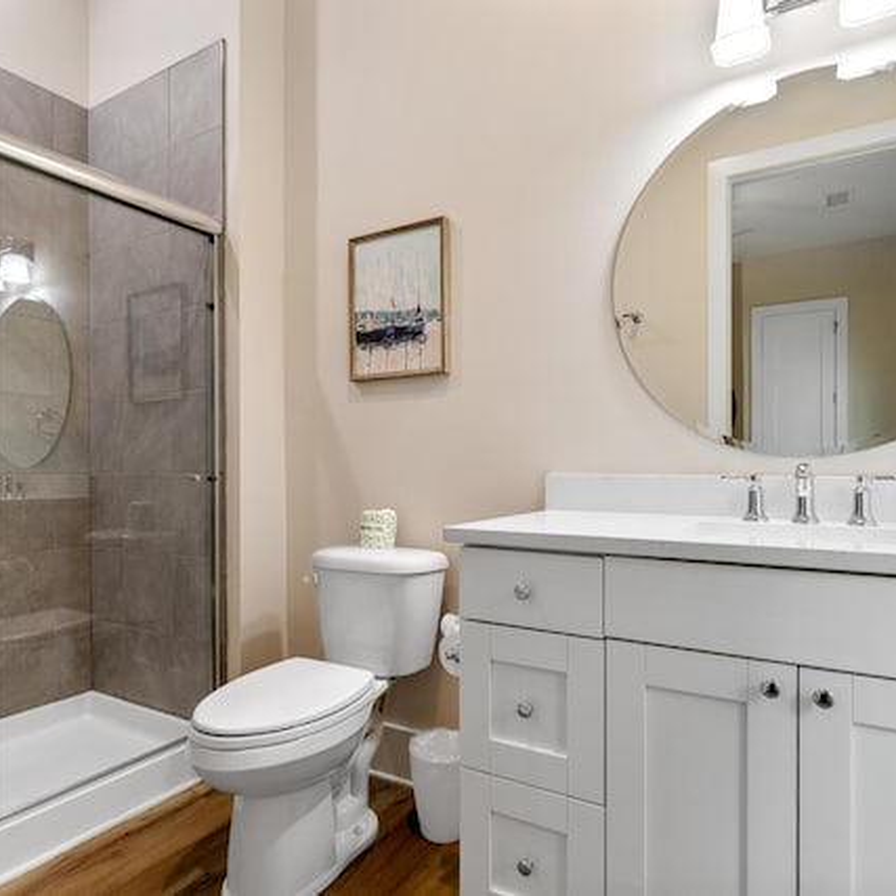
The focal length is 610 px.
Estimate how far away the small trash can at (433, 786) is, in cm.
163.4
